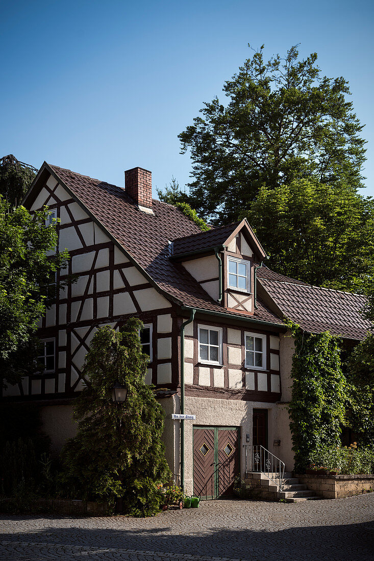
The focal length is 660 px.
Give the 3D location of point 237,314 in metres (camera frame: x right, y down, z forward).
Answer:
(1.48, 1.00, 19.58)

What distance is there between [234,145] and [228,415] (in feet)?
78.6

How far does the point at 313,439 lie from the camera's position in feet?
66.0

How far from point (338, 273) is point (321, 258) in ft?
3.89

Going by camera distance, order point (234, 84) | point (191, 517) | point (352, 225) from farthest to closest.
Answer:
point (234, 84) > point (352, 225) > point (191, 517)

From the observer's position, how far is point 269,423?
20.8m

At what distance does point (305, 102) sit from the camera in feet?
125

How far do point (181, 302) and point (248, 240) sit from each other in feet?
14.2

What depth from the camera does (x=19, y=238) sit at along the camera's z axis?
18.5 metres

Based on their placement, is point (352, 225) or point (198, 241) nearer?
point (198, 241)

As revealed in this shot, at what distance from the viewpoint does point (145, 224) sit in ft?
73.5

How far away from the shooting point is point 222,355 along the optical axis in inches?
763

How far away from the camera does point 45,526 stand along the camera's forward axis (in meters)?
13.3

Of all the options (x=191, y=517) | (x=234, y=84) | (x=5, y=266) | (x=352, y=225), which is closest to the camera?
(x=191, y=517)

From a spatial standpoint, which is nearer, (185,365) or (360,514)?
(360,514)

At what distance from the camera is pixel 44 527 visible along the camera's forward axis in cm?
1319

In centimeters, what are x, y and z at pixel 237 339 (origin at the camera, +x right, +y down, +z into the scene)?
(151, 179, 2002)

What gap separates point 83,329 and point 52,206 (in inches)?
192

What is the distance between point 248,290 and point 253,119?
2067cm

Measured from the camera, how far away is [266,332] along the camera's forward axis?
69.2 ft

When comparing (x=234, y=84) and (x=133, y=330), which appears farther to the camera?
(x=234, y=84)

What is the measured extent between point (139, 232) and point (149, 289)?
10.4 feet

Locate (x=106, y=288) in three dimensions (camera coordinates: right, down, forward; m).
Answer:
(-2.46, 0.24, 20.23)
